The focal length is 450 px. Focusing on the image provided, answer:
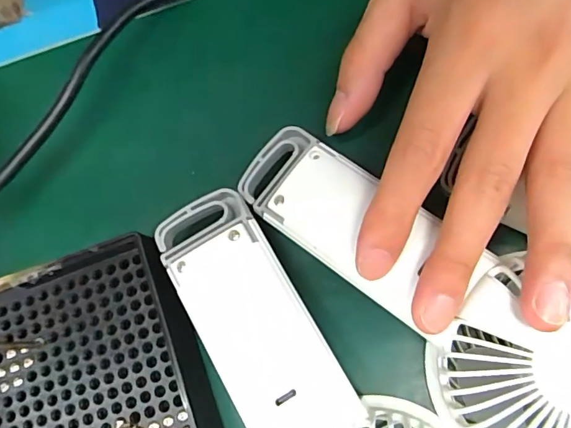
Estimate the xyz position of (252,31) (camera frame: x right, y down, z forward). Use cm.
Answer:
(-1.4, -8.7, 23.0)

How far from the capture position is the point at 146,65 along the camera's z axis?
241 millimetres

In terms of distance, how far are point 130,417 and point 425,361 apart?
0.391 ft

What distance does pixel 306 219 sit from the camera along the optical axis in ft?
0.572

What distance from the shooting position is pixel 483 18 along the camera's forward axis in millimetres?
140

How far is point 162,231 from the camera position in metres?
0.193

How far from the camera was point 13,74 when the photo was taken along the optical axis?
25.1 cm

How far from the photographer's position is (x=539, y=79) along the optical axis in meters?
0.140

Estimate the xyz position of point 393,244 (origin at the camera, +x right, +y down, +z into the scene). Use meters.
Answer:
(0.037, 0.011, 0.151)

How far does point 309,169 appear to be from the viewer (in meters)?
0.181

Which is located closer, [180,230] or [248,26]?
[180,230]

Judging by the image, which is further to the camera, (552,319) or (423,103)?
(423,103)

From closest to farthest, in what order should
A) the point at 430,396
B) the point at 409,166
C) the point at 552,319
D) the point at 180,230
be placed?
the point at 552,319 < the point at 409,166 < the point at 430,396 < the point at 180,230

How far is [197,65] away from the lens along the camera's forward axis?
23.6 cm

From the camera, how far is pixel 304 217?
0.574ft

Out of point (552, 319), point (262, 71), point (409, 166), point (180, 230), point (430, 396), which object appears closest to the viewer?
point (552, 319)

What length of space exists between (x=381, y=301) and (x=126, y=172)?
13.8cm

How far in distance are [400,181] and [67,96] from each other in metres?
0.150

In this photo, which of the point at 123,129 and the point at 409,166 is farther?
the point at 123,129

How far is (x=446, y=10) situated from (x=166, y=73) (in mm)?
142

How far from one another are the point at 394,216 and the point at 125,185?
0.450ft

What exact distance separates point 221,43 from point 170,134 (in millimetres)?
51

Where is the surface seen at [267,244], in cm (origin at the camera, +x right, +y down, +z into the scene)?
(-0.6, 1.3, 18.2)
